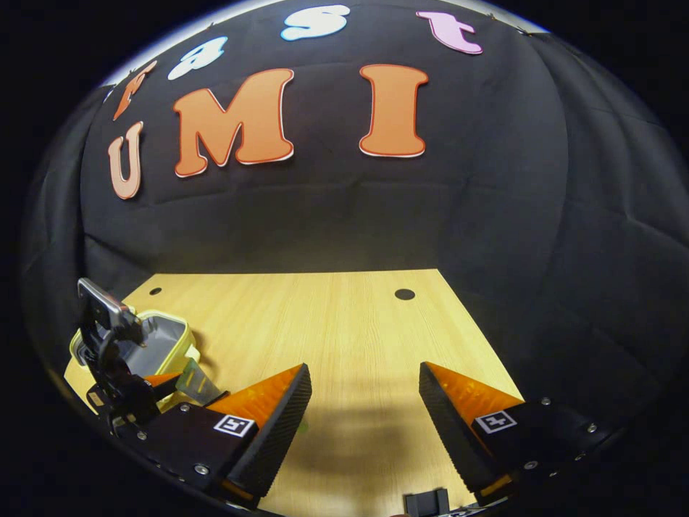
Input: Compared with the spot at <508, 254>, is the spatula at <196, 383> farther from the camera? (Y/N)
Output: N
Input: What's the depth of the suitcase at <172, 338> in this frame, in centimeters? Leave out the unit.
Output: 40
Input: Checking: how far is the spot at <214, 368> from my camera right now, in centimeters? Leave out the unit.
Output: 35
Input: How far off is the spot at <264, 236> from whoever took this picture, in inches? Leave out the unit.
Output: 25
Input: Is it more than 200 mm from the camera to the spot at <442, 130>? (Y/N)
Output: Y
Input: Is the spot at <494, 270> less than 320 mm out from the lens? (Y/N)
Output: N
